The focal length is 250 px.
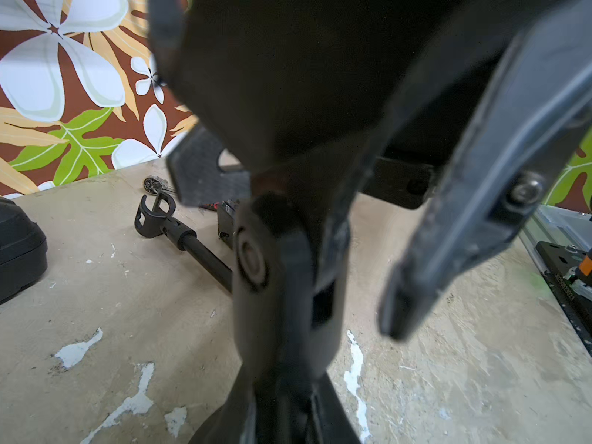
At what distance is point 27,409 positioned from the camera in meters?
0.150

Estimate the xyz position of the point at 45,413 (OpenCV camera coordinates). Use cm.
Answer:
(-15.7, 11.2, 14.9)

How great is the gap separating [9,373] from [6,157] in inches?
14.89

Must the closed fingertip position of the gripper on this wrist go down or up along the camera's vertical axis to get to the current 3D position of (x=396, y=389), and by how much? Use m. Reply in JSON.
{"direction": "down", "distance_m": 0.067}

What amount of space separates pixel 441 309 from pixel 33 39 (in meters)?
0.660

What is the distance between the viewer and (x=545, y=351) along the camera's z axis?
235mm

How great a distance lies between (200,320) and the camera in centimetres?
21.7

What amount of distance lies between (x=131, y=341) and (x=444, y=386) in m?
0.246

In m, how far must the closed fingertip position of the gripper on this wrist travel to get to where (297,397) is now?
0.037

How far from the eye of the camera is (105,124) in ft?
1.582

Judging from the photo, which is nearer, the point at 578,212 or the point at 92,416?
the point at 92,416

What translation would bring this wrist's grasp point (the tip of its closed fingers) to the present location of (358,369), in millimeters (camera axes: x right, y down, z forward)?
(53, 59, 103)

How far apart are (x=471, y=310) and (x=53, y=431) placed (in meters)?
0.347

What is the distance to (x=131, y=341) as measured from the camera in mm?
194

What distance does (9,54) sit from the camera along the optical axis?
1.120 ft

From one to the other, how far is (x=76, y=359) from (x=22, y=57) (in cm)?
45.2

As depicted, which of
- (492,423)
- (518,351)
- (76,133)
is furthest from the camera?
(76,133)

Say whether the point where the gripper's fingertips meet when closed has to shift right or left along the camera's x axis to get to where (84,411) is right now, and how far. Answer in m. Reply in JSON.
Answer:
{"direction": "left", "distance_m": 0.130}

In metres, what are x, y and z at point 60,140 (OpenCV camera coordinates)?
(-0.422, -0.137, 0.421)

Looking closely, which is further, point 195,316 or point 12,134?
point 12,134

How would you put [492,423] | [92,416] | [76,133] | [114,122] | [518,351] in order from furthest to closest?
[114,122] → [76,133] → [518,351] → [492,423] → [92,416]

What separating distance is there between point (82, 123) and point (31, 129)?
0.077 metres

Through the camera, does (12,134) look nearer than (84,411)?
No

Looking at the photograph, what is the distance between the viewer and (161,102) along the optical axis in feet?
1.909

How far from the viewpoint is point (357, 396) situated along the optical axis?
0.597 ft

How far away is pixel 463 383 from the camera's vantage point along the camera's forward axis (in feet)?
0.655

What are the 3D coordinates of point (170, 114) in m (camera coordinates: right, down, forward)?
(-0.319, -0.257, 0.613)
